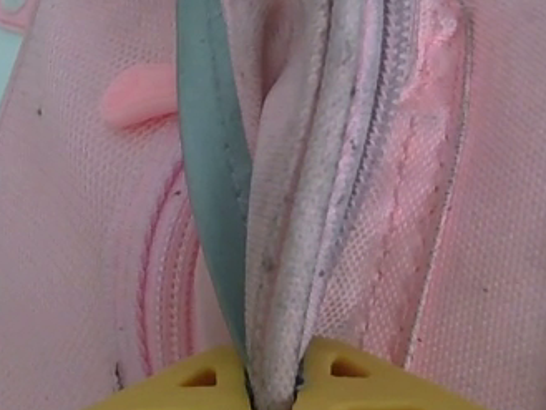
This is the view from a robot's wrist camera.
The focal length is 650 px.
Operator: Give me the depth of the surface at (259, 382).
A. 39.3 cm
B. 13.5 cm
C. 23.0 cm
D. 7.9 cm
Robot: D.
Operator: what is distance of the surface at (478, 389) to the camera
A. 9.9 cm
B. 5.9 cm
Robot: A.
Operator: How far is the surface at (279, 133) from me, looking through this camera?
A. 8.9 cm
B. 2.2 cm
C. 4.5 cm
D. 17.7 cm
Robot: A.
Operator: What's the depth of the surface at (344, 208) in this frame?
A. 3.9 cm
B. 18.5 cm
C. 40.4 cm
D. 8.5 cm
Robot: D.
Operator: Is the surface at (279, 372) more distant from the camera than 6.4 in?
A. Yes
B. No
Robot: B.
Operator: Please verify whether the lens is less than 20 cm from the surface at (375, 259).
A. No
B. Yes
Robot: B.
